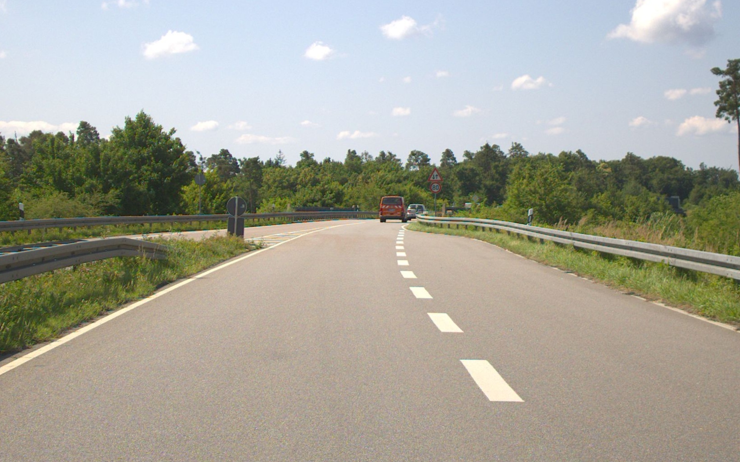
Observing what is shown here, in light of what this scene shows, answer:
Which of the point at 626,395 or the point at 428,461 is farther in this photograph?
the point at 626,395

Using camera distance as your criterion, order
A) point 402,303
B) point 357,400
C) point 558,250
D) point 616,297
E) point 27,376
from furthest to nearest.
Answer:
point 558,250
point 616,297
point 402,303
point 27,376
point 357,400

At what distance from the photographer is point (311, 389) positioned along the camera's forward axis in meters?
12.3

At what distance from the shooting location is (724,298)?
68.7 feet

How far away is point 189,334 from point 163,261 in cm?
1220

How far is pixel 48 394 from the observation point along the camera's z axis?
1174cm

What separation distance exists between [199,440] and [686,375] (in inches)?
223

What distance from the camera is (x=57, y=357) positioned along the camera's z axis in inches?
572

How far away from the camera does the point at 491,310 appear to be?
2099cm

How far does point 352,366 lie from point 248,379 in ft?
4.59

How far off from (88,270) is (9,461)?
14.3 metres

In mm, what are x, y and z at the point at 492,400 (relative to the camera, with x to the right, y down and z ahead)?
(917, 1268, 11741)

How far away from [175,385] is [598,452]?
4149 mm

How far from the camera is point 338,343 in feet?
52.9

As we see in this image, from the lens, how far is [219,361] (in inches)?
562

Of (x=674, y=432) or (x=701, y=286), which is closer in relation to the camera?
(x=674, y=432)

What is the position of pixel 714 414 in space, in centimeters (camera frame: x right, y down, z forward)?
(246, 130, 1118)

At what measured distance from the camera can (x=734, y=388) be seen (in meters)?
12.8

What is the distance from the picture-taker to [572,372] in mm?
13890

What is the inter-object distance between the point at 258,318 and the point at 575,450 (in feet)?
33.3

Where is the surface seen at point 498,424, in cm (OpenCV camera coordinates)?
(87, 130, 1059)

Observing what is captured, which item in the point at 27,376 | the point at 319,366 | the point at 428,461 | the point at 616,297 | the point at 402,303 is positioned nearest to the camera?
the point at 428,461

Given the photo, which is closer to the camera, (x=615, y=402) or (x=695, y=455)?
(x=695, y=455)
